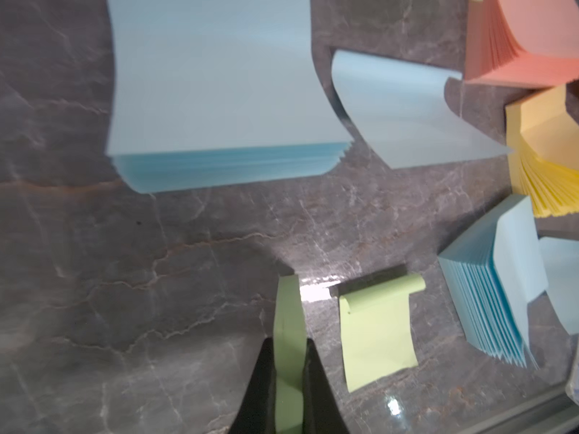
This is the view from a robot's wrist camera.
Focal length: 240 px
Comparing how far pixel <540, 237> and pixel <60, 307> are from the camera, the farther is pixel <540, 237>.
The estimated depth of pixel <247, 328> from the camera is 12 centimetres.
Checking pixel <442, 375> against pixel <347, 391>, the farther from the camera turns out to be pixel <442, 375>.
Pixel <462, 130> is at a depth of 15 centimetres.
